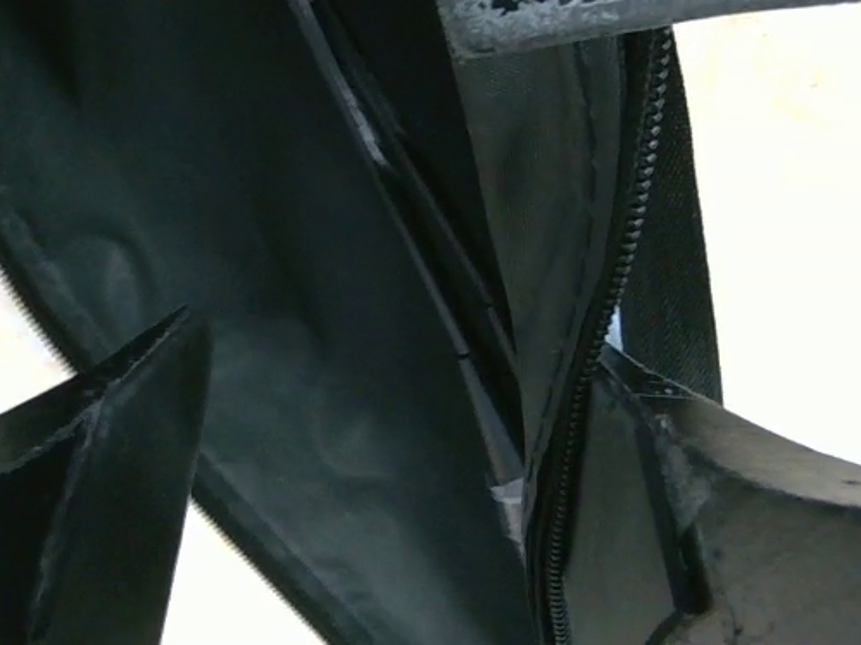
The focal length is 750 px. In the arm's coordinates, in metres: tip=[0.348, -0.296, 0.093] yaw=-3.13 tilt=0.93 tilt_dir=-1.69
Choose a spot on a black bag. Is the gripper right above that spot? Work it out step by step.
Black bag: pixel (297, 76)
Where the gripper would land: (328, 309)
Offset right in the image ~ -0.010 m
Offset up in the image ~ 0.065 m
Image right, in the arm's axes = (cos(yaw), sin(yaw)) = (cos(-3.13), sin(-3.13)) = (-1.000, -0.012)
Image up, in the arm's axes = (-sin(yaw), cos(yaw)) = (0.012, -1.000)
Move = offset right * image right + offset up * image up = -0.010 * (-1.000, -0.012) + 0.065 * (0.012, -1.000) = (0.011, -0.065) m
Target = tip + move = (0.348, -0.296) + (0.011, -0.065) = (0.359, -0.361) m
Distance to move = sqrt(0.011**2 + (-0.065)**2) = 0.066 m
Lined up (within 0.02 m)? 0.066 >= 0.02, so no
